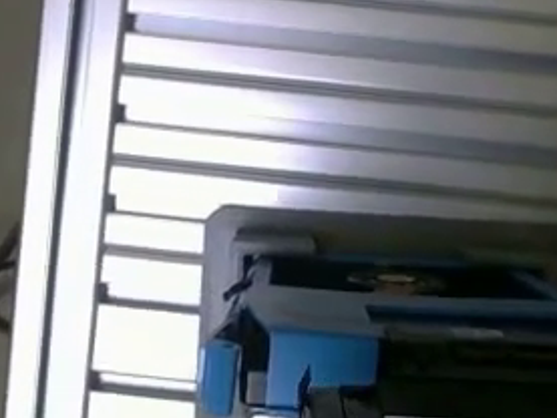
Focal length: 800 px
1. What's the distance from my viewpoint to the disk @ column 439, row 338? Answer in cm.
20.2 cm
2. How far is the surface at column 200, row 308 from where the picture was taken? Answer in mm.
349 mm
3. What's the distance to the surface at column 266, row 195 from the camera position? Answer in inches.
13.7 in
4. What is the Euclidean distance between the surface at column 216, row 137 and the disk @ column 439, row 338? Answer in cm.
17.2 cm
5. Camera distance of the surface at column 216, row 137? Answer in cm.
34.6 cm
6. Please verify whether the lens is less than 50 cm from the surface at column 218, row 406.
Yes
